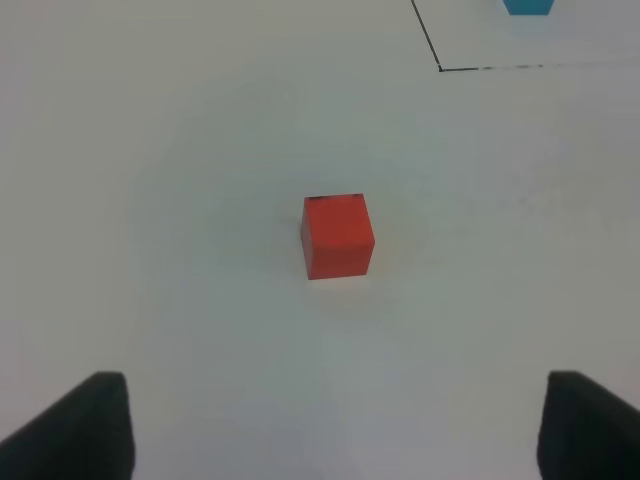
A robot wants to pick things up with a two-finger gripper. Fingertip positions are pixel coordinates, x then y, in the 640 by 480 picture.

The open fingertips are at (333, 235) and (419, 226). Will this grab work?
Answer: No

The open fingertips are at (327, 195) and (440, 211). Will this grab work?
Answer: No

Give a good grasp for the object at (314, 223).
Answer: [[291, 245], [380, 240]]

